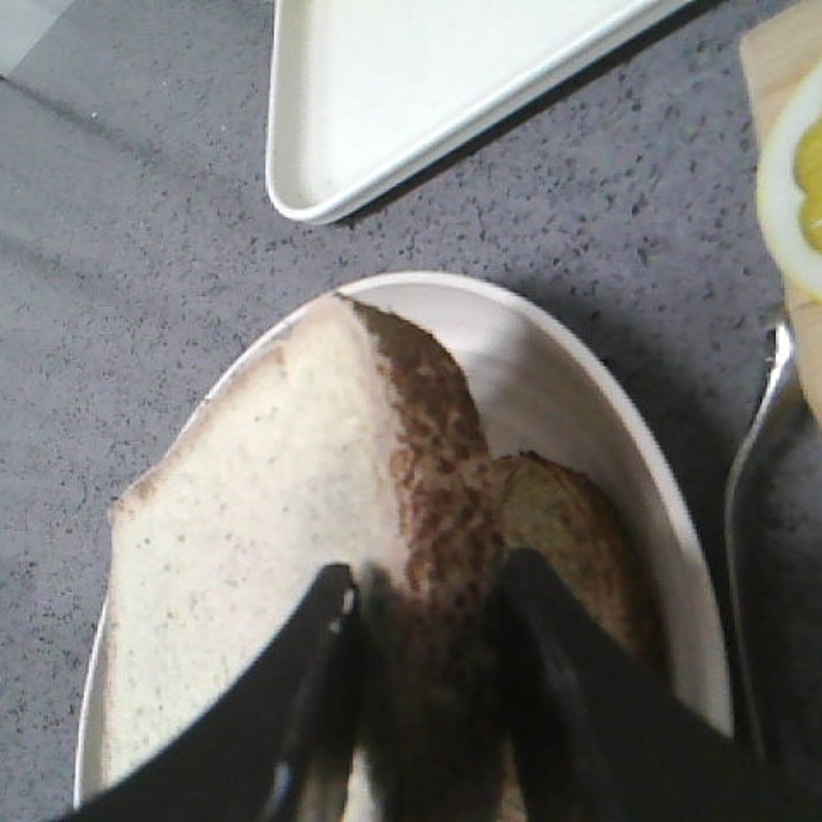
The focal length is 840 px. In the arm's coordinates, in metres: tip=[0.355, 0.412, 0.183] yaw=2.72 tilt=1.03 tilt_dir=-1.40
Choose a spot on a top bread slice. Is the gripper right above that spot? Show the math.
Top bread slice: at (334, 449)
Going straight down, the gripper lands at: (444, 622)
Gap right in the picture ≈ -0.011 m
Gap up in the picture ≈ 0.026 m
Picture right, in the arm's axes = (cos(yaw), sin(yaw)) = (cos(2.72), sin(2.72)) = (-0.912, 0.409)
Picture up, in the arm's axes = (-sin(yaw), cos(yaw)) = (-0.409, -0.912)
Move = gap right × picture right + gap up × picture up = -0.011 × (-0.912, 0.409) + 0.026 × (-0.409, -0.912) = (-0.001, -0.028) m
Goal = tip + move = (0.355, 0.412) + (-0.001, -0.028) = (0.354, 0.384) m
Length of the move = √((-0.001)² + (-0.028)²) = 0.028 m
Lined up (within 0.02 m)? 0.028 ≥ 0.02, so no
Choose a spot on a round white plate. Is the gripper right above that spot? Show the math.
Round white plate: at (548, 401)
Going straight down, the gripper lands at: (444, 622)
Gap right in the picture ≈ -0.014 m, ignoring height (the point only appears right of the landing spot because of the viewpoint)
Gap up in the picture ≈ 0.053 m
Picture right, in the arm's axes = (cos(yaw), sin(yaw)) = (cos(2.72), sin(2.72)) = (-0.912, 0.409)
Picture up, in the arm's axes = (-sin(yaw), cos(yaw)) = (-0.409, -0.912)
Move = gap right × picture right + gap up × picture up = -0.014 × (-0.912, 0.409) + 0.053 × (-0.409, -0.912) = (-0.009, -0.054) m
Goal = tip + move = (0.355, 0.412) + (-0.009, -0.054) = (0.346, 0.358) m
Length of the move = √((-0.009)² + (-0.054)²) = 0.055 m
Lined up (within 0.02 m)? 0.055 ≥ 0.02, so no
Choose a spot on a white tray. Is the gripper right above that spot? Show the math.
White tray: at (384, 84)
Going straight down, the gripper lands at: (444, 622)
Gap right in the picture ≈ -0.078 m
Gap up in the picture ≈ 0.195 m
Picture right, in the arm's axes = (cos(yaw), sin(yaw)) = (cos(2.72), sin(2.72)) = (-0.912, 0.409)
Picture up, in the arm's axes = (-sin(yaw), cos(yaw)) = (-0.409, -0.912)
Move = gap right × picture right + gap up × picture up = -0.078 × (-0.912, 0.409) + 0.195 × (-0.409, -0.912) = (-0.009, -0.210) m
Goal = tip + move = (0.355, 0.412) + (-0.009, -0.210) = (0.346, 0.202) m
Length of the move = √((-0.009)² + (-0.210)²) = 0.210 m
Lined up (within 0.02 m)? 0.210 ≥ 0.02, so no
